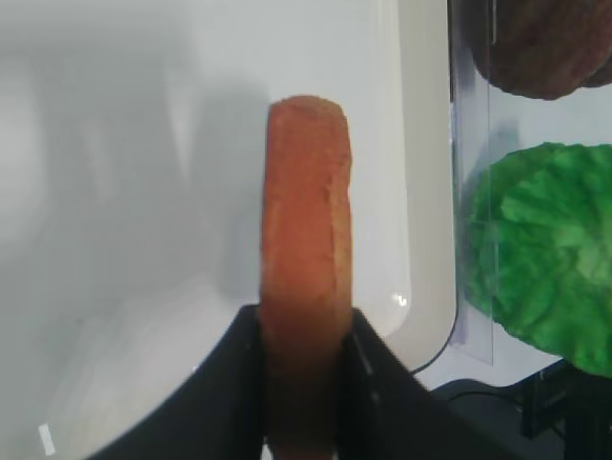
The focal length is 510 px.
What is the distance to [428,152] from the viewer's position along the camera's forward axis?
261mm

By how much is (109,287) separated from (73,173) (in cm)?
4.6

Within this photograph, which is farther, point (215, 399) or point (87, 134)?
point (87, 134)

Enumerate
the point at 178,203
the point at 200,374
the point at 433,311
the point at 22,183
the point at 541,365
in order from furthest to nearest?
the point at 541,365 → the point at 433,311 → the point at 178,203 → the point at 22,183 → the point at 200,374

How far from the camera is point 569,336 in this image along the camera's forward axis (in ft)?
0.939

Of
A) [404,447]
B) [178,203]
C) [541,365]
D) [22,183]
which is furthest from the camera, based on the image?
[541,365]

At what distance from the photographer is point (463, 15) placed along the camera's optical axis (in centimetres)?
25.3

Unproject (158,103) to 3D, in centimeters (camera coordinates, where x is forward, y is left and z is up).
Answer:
(19.7, 5.7, 4.9)

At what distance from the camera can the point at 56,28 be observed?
0.578ft

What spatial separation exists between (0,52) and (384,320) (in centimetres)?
21.1

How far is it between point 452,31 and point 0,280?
0.221 metres

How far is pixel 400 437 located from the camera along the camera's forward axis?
0.069 metres

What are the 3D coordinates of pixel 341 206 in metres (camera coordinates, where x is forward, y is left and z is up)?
(0.095, -0.007, 0.004)

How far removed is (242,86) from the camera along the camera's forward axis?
0.213 metres

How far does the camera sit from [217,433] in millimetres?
70

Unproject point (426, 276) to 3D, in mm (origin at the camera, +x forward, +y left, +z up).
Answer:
(283, -66, -25)

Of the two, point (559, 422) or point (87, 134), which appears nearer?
point (87, 134)

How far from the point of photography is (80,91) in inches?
7.22

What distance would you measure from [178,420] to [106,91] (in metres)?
0.149

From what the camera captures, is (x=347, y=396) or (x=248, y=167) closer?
(x=347, y=396)

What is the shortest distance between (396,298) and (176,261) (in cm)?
12.7

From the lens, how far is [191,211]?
21.2 cm
